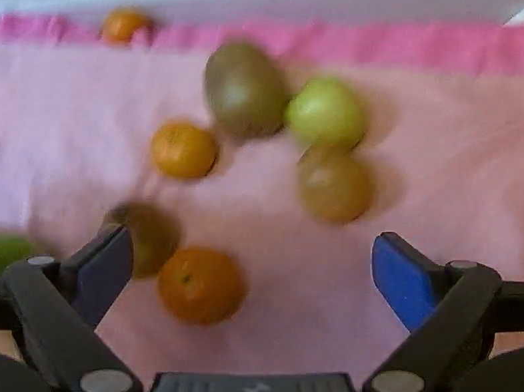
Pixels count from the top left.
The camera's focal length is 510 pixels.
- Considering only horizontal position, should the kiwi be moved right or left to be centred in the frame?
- right
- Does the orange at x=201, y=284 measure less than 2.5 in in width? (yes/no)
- yes
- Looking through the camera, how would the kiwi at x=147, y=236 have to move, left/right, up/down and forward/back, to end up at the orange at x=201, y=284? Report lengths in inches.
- right by 1.2 in, down by 0.8 in and back by 0.8 in
